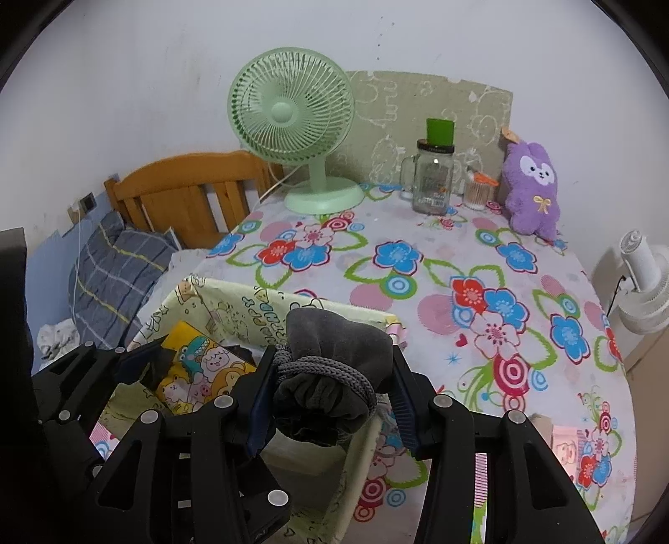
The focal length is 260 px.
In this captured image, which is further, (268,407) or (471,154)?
(471,154)

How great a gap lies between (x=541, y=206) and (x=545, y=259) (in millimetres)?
111

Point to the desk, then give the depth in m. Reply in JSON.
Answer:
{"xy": [439, 268], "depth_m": 0.348}

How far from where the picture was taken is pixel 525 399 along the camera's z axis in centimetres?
19.2

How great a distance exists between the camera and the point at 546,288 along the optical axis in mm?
297

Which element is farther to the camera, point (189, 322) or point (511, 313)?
point (511, 313)

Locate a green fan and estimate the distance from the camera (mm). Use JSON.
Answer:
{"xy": [293, 121], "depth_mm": 335}

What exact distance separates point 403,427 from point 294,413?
3.9 cm

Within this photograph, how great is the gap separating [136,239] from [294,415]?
1035mm

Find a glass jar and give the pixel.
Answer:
(433, 180)

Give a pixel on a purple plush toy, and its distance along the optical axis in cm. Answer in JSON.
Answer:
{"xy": [533, 188], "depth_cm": 36.4}

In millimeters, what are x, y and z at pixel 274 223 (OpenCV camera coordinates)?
(-110, -122, 478)

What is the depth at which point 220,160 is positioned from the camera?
0.615 metres

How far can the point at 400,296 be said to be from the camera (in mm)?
316

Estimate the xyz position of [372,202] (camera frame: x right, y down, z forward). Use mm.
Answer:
(85, -177, 517)

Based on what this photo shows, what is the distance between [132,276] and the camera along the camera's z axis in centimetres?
67.4

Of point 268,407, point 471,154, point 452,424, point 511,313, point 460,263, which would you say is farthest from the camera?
point 471,154

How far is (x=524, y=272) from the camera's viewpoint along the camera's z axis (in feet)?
1.075

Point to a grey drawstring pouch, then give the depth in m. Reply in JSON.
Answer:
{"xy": [335, 352], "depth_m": 0.096}

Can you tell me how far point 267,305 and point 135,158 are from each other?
1036mm

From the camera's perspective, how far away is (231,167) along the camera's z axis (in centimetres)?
62.5

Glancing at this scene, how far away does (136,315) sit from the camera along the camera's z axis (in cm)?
64.6
